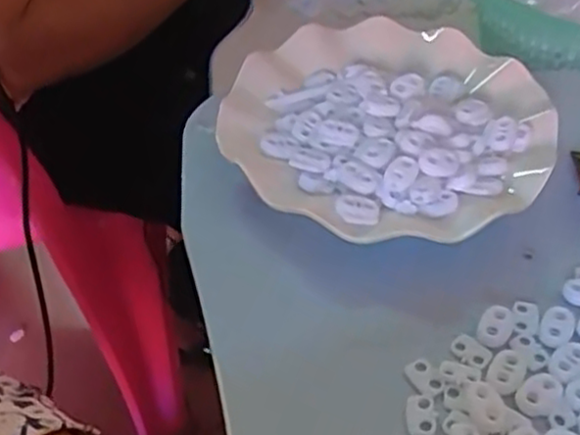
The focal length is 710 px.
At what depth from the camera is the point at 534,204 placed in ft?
1.154

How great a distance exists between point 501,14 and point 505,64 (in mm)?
119

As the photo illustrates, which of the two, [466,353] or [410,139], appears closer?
[466,353]

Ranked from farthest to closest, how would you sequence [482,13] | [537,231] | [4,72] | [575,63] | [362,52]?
[4,72], [482,13], [575,63], [362,52], [537,231]

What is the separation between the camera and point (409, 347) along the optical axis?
1.035 ft

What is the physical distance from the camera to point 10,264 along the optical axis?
1.204 meters

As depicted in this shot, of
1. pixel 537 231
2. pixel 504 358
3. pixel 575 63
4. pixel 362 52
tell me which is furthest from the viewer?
pixel 575 63

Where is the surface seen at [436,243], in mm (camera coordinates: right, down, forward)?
(71, 13, 337)

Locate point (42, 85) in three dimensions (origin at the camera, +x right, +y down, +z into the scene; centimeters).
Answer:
(-24.2, -13.0, 72.5)

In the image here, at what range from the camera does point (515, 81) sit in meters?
0.420

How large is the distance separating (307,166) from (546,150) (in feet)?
0.426

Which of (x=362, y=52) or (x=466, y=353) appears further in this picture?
(x=362, y=52)

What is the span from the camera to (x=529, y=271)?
345mm

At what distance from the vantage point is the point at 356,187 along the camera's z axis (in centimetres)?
36.0

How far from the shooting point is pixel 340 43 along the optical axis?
445mm

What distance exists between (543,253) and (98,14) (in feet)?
1.650

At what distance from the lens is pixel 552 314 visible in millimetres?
322

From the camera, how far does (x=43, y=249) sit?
762 mm

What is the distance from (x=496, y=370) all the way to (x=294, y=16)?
1.598ft

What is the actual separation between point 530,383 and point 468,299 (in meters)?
0.050

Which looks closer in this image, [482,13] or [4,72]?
[482,13]

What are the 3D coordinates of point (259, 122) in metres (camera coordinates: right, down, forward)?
(-0.017, -0.053, 0.399)

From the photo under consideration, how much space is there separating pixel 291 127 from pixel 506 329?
16.3cm
